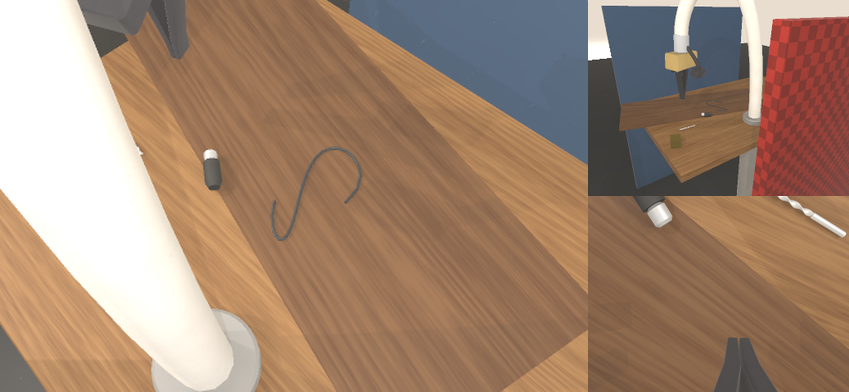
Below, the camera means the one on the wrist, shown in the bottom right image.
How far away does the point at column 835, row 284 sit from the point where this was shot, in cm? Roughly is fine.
20 cm, roughly.

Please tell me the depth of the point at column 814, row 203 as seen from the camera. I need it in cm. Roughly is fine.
Somewhere near 18 cm.

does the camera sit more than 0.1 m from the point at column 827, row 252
Yes.

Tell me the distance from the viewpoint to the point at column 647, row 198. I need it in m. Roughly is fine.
Roughly 0.16 m from the viewpoint.

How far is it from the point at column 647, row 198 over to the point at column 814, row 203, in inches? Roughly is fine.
I'd say 5 in.

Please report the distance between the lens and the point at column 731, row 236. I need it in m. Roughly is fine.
The depth is 0.19 m.

